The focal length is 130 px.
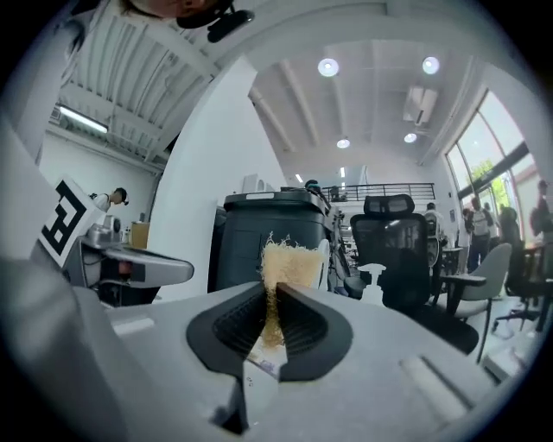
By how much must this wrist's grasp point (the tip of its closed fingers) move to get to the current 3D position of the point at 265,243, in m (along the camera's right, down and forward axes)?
(-0.032, 0.057, 0.439)

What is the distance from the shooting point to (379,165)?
457.9 centimetres

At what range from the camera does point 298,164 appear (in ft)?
20.438

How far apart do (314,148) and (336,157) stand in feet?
3.640

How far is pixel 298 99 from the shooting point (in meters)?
3.571

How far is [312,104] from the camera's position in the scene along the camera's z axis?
3.754 m

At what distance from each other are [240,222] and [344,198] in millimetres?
5915

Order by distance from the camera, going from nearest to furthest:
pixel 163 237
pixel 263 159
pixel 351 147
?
1. pixel 163 237
2. pixel 263 159
3. pixel 351 147

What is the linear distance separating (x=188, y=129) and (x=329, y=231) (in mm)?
859

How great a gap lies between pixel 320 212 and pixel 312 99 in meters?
5.271

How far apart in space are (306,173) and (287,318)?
676.3 centimetres

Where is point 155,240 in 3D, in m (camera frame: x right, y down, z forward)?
(-0.442, 0.086, 0.377)

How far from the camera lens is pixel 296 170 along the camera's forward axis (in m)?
6.399

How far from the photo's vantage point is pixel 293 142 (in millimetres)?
5661

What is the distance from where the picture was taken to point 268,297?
3.90 inches

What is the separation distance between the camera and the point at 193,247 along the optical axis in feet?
1.613

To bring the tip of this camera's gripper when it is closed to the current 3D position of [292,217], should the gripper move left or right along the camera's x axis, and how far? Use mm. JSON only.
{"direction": "right", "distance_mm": 82}

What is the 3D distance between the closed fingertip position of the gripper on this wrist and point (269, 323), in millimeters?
43

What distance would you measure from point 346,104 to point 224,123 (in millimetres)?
5197

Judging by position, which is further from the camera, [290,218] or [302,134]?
[302,134]

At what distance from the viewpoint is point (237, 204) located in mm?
599

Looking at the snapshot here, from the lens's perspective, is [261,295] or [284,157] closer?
[261,295]

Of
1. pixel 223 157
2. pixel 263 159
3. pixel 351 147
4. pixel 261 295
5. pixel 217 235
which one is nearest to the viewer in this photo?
pixel 261 295

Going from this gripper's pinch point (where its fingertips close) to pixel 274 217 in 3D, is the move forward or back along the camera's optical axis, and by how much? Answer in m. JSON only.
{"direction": "forward", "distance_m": 0.456}

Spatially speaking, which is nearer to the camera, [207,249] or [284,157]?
[207,249]

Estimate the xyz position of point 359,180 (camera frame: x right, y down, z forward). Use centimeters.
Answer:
(384.3, -165.8, 523.3)

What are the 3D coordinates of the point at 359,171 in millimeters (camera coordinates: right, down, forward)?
(3823, -2082, 5140)
